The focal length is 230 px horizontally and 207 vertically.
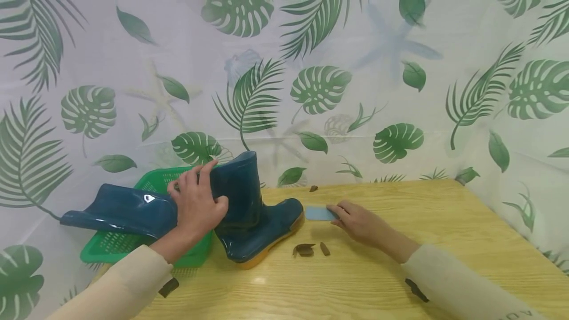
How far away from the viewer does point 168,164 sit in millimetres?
733

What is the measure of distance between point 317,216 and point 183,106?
19.42 inches

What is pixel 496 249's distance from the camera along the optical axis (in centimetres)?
51.6

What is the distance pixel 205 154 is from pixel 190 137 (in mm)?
77

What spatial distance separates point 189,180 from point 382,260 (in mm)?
456

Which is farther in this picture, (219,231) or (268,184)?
(268,184)

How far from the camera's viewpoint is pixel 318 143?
66.7 cm

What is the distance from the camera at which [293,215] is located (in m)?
0.592

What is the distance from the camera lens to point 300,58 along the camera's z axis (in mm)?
531

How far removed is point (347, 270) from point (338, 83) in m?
0.479

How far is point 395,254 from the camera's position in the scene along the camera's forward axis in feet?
1.396

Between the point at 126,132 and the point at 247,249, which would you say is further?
the point at 126,132

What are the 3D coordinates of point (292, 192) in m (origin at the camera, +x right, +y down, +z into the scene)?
(0.051, 0.119, 0.742)

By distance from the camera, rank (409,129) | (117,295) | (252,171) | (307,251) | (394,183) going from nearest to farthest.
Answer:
(117,295) < (252,171) < (307,251) < (409,129) < (394,183)

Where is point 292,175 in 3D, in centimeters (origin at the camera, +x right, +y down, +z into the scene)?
(5.0, 5.8, 74.9)

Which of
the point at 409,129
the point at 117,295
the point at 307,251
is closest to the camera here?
the point at 117,295

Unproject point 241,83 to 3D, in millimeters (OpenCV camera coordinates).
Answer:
(-88, -211, 578)

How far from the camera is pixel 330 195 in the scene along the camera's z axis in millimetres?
708

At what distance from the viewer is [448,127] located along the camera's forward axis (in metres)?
0.628

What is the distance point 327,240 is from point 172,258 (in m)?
0.358

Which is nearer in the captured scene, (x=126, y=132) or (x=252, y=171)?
(x=252, y=171)

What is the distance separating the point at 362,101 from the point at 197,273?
1.974 feet

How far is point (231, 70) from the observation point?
1.842ft
